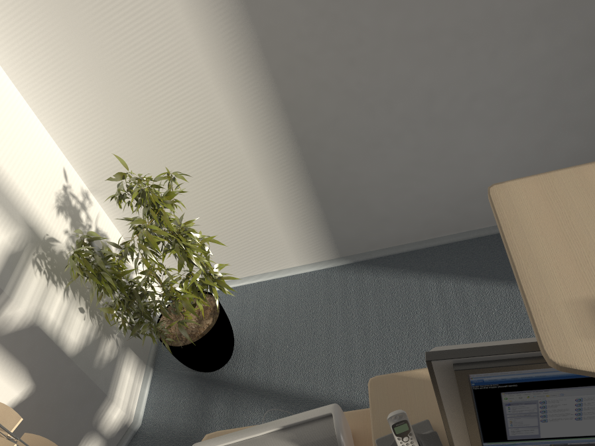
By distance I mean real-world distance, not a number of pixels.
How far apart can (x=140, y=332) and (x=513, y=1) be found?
2004 mm

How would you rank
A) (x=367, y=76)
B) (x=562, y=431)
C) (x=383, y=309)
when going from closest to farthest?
1. (x=562, y=431)
2. (x=367, y=76)
3. (x=383, y=309)

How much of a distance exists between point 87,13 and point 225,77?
0.57 metres

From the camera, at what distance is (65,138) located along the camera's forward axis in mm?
2679

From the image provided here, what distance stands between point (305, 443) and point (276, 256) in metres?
1.72

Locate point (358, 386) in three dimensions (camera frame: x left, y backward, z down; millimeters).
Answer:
(-271, -2600, 725)

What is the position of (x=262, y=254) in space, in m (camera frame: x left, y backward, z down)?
(0.19, -3.16, 0.17)

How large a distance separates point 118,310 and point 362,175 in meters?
1.27

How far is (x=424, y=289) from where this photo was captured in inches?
113

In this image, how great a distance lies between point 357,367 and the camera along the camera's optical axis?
2.67m

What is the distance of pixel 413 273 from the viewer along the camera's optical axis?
297 centimetres

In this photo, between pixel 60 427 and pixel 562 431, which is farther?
pixel 60 427

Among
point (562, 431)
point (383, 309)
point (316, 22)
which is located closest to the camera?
point (562, 431)

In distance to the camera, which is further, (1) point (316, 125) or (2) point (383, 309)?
(2) point (383, 309)

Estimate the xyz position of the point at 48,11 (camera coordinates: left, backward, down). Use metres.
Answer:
(0.96, -2.28, -0.81)

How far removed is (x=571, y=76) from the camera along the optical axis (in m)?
2.43

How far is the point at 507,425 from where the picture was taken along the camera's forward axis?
120cm

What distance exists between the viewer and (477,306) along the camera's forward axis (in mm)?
2711

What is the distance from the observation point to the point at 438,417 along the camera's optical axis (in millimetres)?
1443

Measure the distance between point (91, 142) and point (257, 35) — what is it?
932 mm

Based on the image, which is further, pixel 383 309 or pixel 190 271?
pixel 383 309

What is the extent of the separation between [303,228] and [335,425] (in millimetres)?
1602

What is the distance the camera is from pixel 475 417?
118 cm
